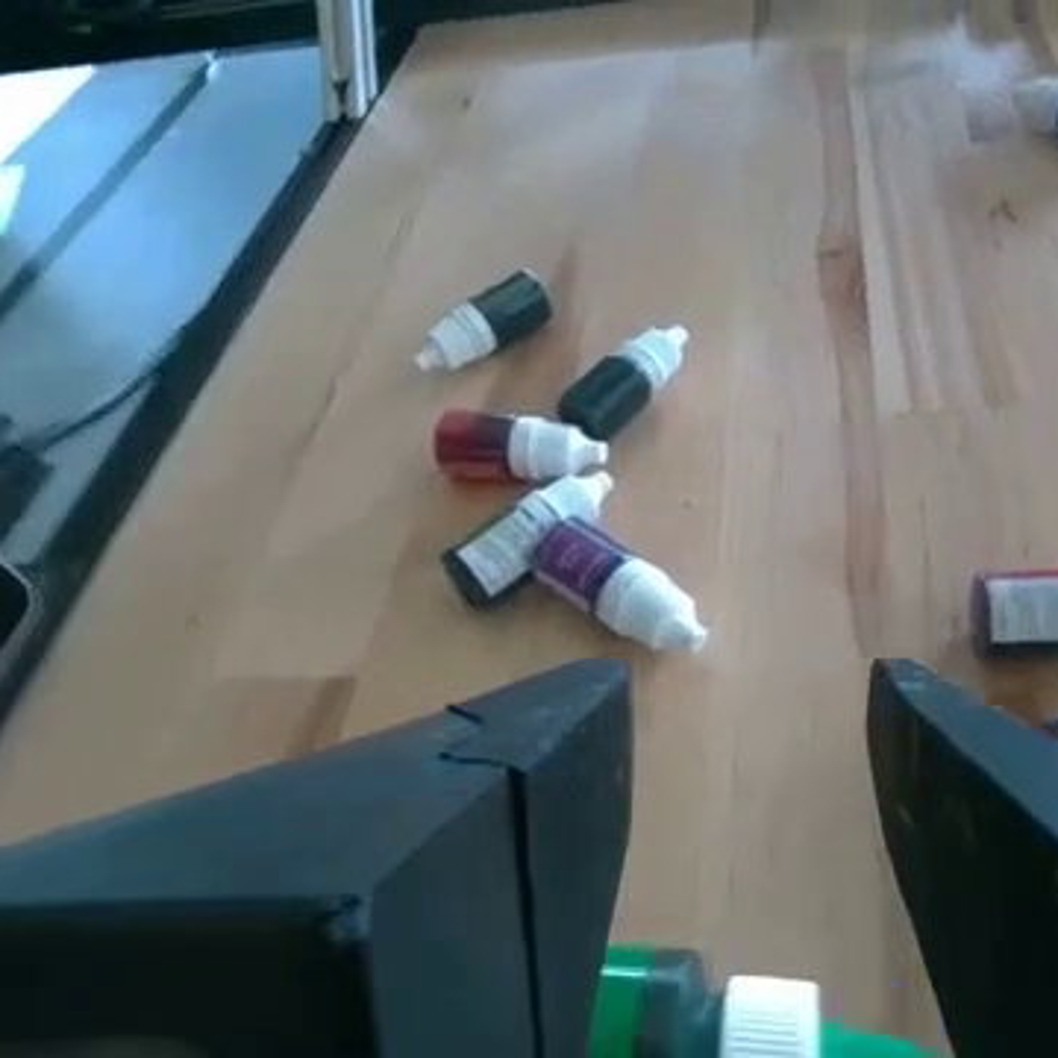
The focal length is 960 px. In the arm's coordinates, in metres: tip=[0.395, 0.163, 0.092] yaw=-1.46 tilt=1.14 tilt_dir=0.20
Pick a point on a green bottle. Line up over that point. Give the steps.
Green bottle: at (665, 1015)
Spot straight below the gripper: (824, 990)
Error right in the picture ≈ -0.024 m
Error up in the picture ≈ -0.013 m
Picture right, in the arm's axes = (cos(yaw), sin(yaw)) = (cos(-1.46), sin(-1.46)) = (0.111, -0.994)
Picture up, in the arm's axes = (-sin(yaw), cos(yaw)) = (0.994, 0.111)
Move = error right × picture right + error up × picture up = -0.024 × (0.111, -0.994) + (-0.013) × (0.994, 0.111) = (-0.016, 0.022) m
Target = tip + move = (0.395, 0.163) + (-0.016, 0.022) = (0.379, 0.185) m
Length of the move = √((-0.016)² + 0.022²) = 0.027 m
Lined up before moving (within 0.02 m)? 0.027 ≥ 0.02, so no
